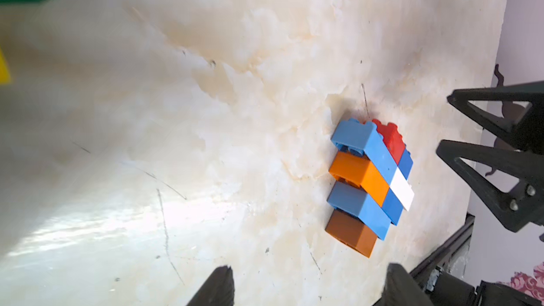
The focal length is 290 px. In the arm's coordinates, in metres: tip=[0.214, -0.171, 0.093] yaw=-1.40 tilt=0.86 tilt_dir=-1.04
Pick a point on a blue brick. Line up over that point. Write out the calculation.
Blue brick: pixel (352, 200)
Spot straight below the gripper: (189, 203)
Offset right in the picture ≈ 0.118 m
Offset up in the picture ≈ -0.034 m
Picture right, in the arm's axes = (cos(yaw), sin(yaw)) = (cos(-1.40), sin(-1.40)) = (0.170, -0.985)
Picture up, in the arm's axes = (-sin(yaw), cos(yaw)) = (0.985, 0.170)
Move = offset right · picture right + offset up · picture up = 0.118 · (0.170, -0.985) + (-0.034) · (0.985, 0.170) = (-0.013, -0.122) m
Goal = tip + move = (0.214, -0.171) + (-0.013, -0.122) = (0.201, -0.293) m
Distance to move = √((-0.013)² + (-0.122)²) = 0.123 m
Lined up before the move (within 0.02 m)? 0.123 ≥ 0.02, so no
